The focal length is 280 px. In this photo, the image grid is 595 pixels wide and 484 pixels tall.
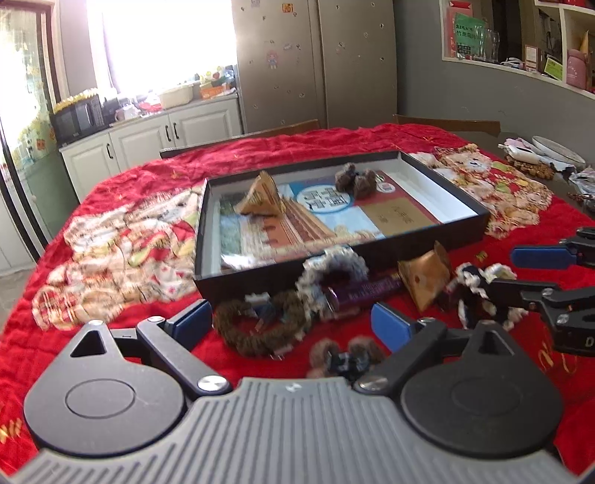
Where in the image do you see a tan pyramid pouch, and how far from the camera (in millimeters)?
(260,196), 335 millimeters

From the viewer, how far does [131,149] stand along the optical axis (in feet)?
5.176

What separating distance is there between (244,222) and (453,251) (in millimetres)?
254

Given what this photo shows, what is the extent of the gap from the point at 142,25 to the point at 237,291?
2400 millimetres

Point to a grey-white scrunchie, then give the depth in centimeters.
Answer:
(334, 266), 22.0 centimeters

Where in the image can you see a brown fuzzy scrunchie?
(354, 181)

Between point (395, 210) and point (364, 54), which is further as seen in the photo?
point (364, 54)

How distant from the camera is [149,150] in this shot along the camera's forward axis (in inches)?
63.75

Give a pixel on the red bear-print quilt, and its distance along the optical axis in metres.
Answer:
(130, 238), 0.355 metres

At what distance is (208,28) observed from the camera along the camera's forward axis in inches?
63.36

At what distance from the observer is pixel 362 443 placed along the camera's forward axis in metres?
0.041

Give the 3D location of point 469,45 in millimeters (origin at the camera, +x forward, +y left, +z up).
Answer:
(872, -822, 900)

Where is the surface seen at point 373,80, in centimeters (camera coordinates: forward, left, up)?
(137.3, -45.8, 89.9)

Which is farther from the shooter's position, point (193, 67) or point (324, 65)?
point (193, 67)

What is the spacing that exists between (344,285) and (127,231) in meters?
0.338

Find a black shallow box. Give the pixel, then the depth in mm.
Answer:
(479, 218), 258 mm

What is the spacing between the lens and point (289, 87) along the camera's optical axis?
1311mm

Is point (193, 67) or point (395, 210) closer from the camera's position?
point (395, 210)

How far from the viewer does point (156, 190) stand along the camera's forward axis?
1.570ft

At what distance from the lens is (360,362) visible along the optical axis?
0.515 ft

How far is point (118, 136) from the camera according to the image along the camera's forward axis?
149.9 centimetres

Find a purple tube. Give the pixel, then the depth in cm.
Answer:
[362,292], 21.8 cm

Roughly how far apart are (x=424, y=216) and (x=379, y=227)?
6.7 cm
